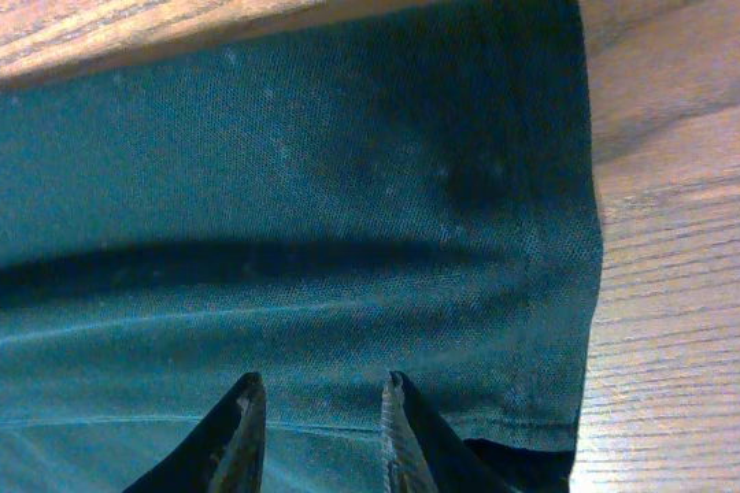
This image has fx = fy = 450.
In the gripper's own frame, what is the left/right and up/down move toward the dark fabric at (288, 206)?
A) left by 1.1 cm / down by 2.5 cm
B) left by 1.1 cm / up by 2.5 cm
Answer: B
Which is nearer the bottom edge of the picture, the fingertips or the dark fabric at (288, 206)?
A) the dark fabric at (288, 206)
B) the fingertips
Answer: B
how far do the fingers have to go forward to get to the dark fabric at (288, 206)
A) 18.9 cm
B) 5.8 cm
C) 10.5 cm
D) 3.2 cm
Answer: B
